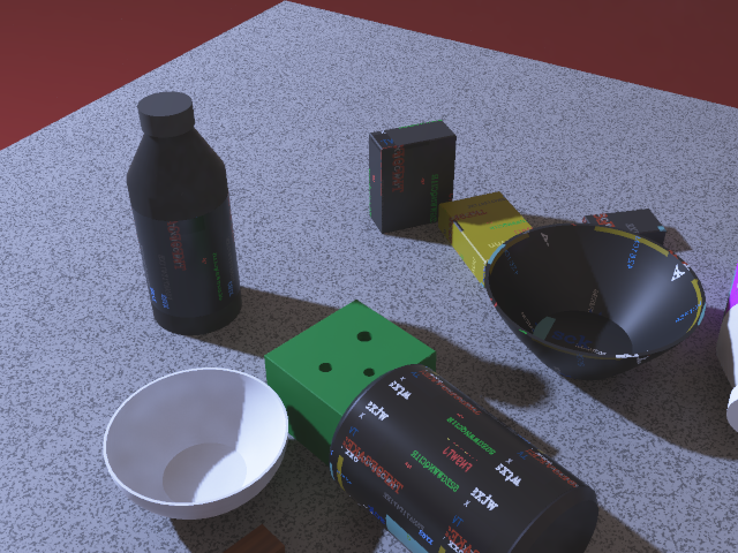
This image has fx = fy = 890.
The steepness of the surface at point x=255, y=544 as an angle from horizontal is 0 deg.
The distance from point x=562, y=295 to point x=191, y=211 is 23.8 cm.
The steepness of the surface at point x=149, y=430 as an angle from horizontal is 50 deg.
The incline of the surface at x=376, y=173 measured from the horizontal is 90 deg.
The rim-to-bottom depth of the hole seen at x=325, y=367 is 0.4 cm.
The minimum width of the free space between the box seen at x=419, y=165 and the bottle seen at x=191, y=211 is 11.6 cm.
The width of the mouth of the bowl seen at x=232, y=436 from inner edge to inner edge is 8.9 cm.
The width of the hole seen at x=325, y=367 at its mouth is 0.7 cm.
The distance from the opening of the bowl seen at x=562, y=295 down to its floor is 4.6 cm.
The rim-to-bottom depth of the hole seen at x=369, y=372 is 0.4 cm.
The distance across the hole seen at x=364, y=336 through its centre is 0.9 cm.
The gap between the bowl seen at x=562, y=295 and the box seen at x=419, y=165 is 9.4 cm.
